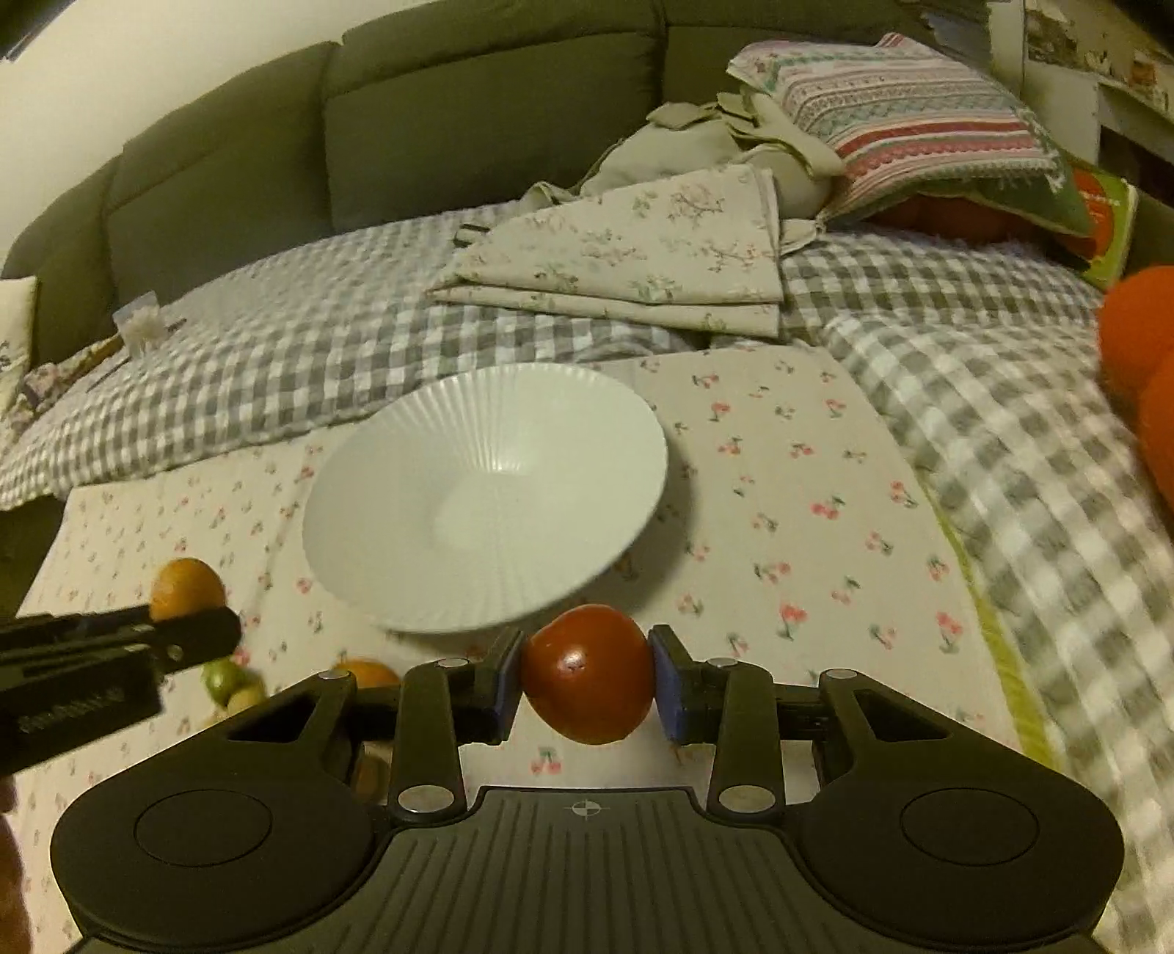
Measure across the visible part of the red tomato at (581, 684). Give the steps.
Physical size ≈ 3.1 cm
Opposite edges: (537, 713), (647, 641)
Size in the image = √((647 − 537)² + (713 − 641)²) = 131 px
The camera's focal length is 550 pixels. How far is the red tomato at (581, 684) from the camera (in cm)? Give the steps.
Depth = focal length × physical size / size in the image = 550 × 3.1 / 131 = 13.0 cm
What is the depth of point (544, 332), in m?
0.42
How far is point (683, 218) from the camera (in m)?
0.48
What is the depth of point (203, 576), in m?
0.17
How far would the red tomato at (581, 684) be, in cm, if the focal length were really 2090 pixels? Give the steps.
Depth = focal length × physical size / size in the image = 2090 × 3.1 / 131 = 49.5 cm
